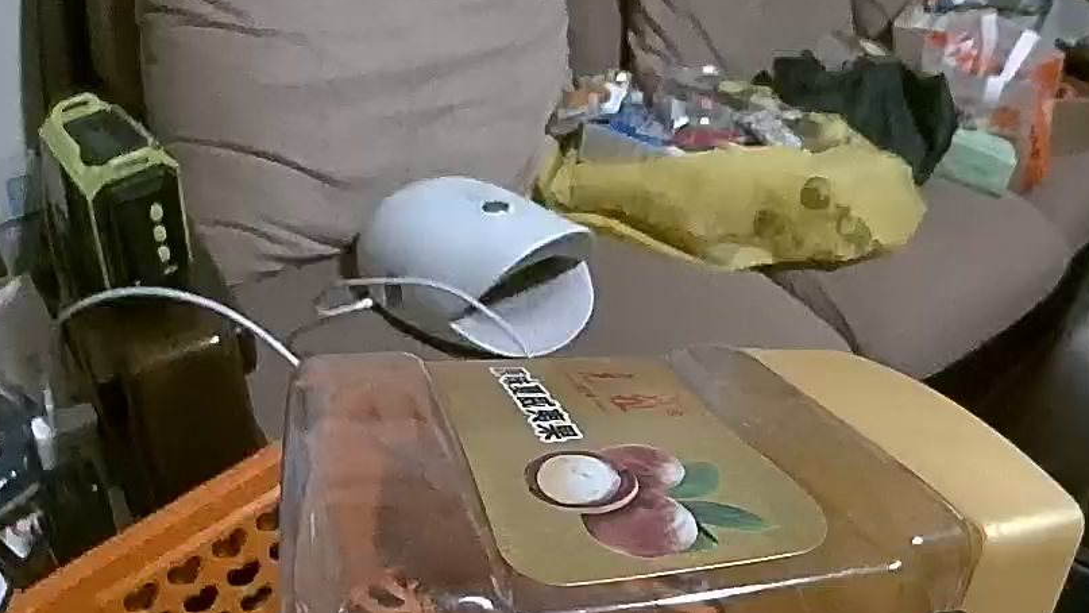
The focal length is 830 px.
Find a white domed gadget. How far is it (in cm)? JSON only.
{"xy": [463, 234], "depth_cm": 67.1}
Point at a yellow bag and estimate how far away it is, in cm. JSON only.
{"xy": [830, 203], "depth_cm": 85.3}
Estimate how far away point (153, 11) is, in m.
0.656
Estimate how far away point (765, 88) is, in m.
1.104
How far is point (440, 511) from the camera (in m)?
0.104
